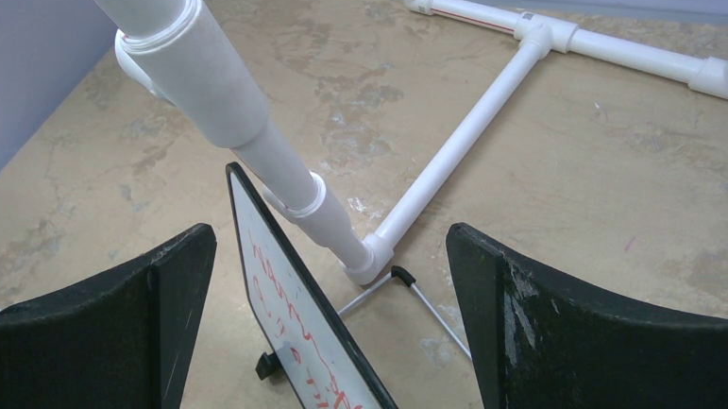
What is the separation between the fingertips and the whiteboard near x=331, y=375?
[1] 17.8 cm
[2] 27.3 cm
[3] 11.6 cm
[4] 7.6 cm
3
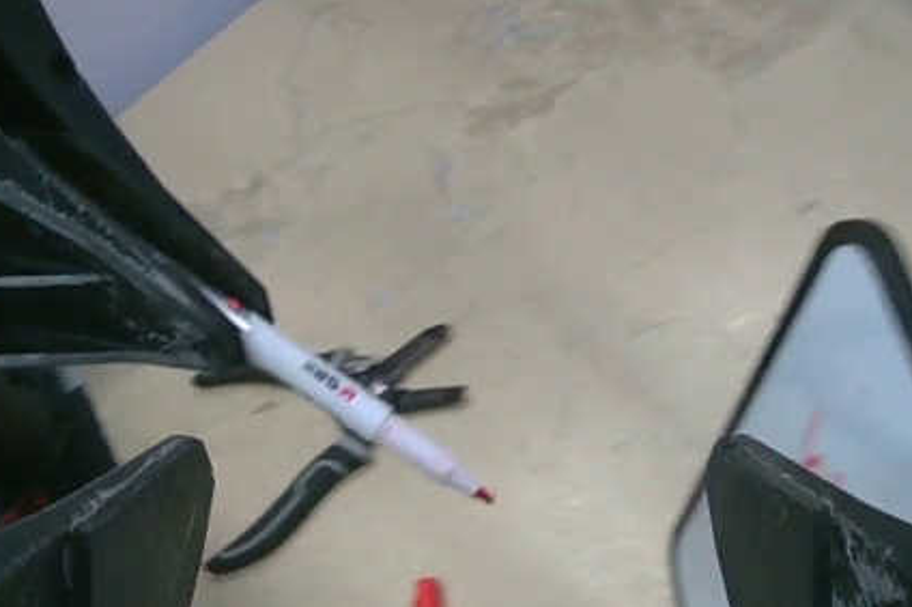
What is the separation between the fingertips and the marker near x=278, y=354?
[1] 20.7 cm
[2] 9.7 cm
2
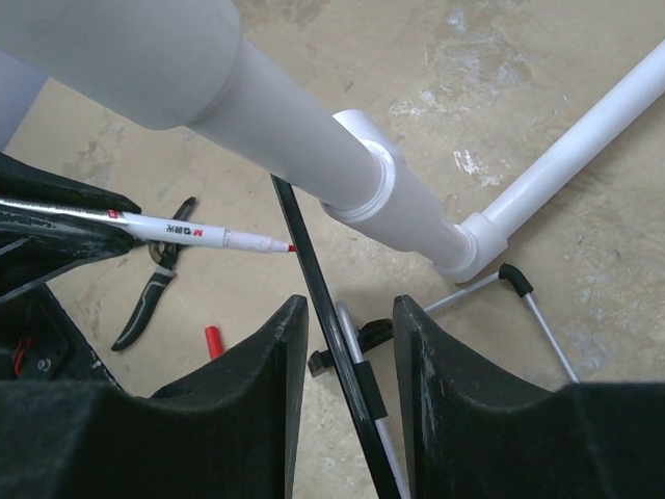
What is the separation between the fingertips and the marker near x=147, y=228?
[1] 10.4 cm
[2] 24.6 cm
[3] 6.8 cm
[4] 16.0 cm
1
